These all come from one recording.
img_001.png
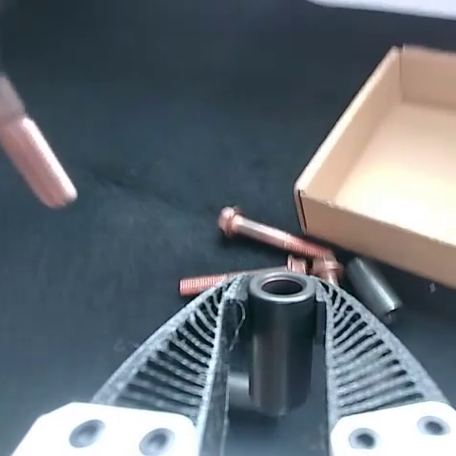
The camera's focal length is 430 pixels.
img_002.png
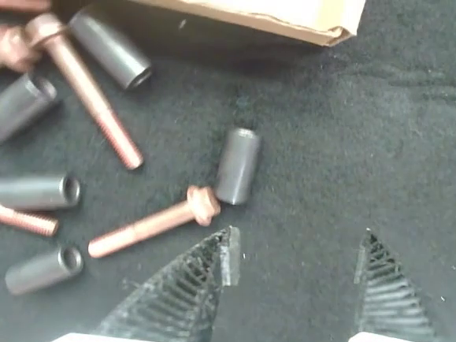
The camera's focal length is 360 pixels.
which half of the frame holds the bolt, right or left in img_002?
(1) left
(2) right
1
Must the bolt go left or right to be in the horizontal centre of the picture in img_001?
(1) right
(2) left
2
